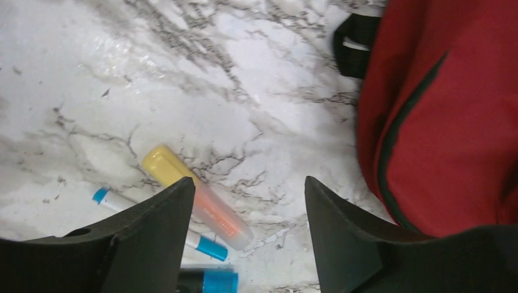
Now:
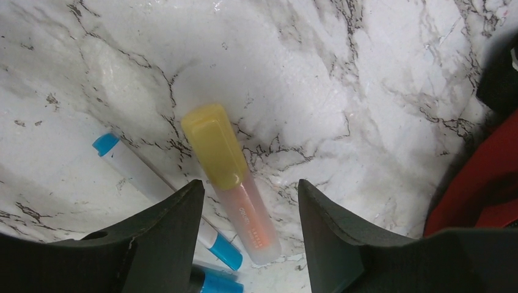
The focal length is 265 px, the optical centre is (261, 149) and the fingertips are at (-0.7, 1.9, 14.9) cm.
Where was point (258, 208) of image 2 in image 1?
[223, 208]
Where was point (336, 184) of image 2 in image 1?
[272, 170]
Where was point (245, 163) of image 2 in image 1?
[197, 178]
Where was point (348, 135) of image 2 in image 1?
[262, 134]
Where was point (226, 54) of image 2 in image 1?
[155, 114]
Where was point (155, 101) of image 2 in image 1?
[123, 158]
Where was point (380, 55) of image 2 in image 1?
[255, 76]
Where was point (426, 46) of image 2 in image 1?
[283, 59]
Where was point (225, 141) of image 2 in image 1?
[172, 166]
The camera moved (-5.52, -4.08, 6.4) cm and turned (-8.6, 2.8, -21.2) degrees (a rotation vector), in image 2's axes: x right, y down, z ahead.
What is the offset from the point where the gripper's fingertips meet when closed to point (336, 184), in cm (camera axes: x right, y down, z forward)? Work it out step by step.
Same point in image 1: (272, 170)
Lens distortion: small
With the camera's turn undone = (272, 170) rotated by (8.6, -2.8, 21.2) degrees = (258, 131)
Shift in x = 258 − 336 = -78 px
Pixels from centre = 258 − 261 = -3 px
Depth = (focal length × move right − pixels from centre × move ahead) / shift = (265 × (-5.52) − (-3) × 6.4) / (-78) = (-1462.8 − (-19.2)) / (-78) = -1443.6 / (-78) = 18.5 cm
Right of the camera = (x − centre x) × depth / focal length = (336 − 261) × 18.5 / 265 = 5.2 cm
Down from the camera = (y − centre y) × depth / focal length = (184 − 149) × 18.5 / 265 = 2.4 cm
Offset = (right, down, depth) − fingertips = (5.2, 2.4, 18.5) − (-0.7, 1.9, 14.9) = (5.9, 0.5, 3.6) cm
If I closed now, would that point be between the fingertips? no
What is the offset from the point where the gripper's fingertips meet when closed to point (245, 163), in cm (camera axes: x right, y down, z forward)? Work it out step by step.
Same point in image 1: (197, 178)
Lens distortion: small
With the camera's turn undone = (197, 178) rotated by (8.6, -2.8, 21.2) degrees = (184, 111)
Shift in x = 184 − 245 = -61 px
Pixels from centre = 184 − 261 = -77 px
Depth = (focal length × move right − pixels from centre × move ahead) / shift = (265 × (-5.52) − (-77) × 6.4) / (-61) = (-1462.8 − (-492.8)) / (-61) = -970 / (-61) = 15.9 cm
Right of the camera = (x − centre x) × depth / focal length = (245 − 261) × 15.9 / 265 = -1.0 cm
Down from the camera = (y − centre y) × depth / focal length = (163 − 149) × 15.9 / 265 = 0.8 cm
Offset = (right, down, depth) − fingertips = (-1.0, 0.8, 15.9) − (-0.7, 1.9, 14.9) = (-0.3, -1.1, 1.0) cm
If I closed now, would that point be between the fingertips? maybe
